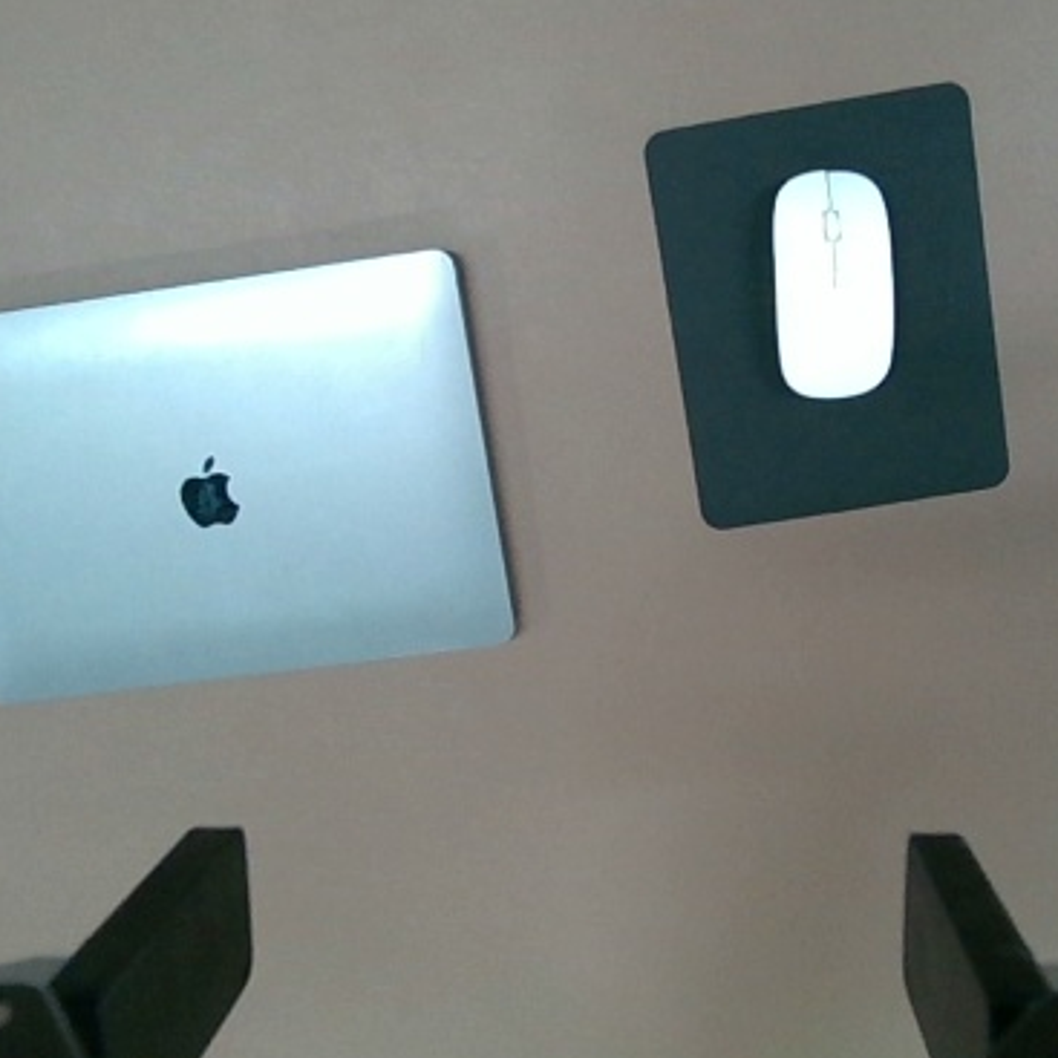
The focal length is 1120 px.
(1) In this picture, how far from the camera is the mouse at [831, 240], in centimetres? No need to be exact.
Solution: Estimated at 54 centimetres.
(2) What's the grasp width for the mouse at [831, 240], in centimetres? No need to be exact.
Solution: I'd put it at 6 centimetres.
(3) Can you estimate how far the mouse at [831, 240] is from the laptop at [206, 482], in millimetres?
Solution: I'd say 347 millimetres.
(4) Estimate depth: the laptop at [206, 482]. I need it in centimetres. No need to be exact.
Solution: That's 59 centimetres.
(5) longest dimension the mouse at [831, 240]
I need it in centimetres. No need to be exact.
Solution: I make the mouse at [831, 240] about 11 centimetres.
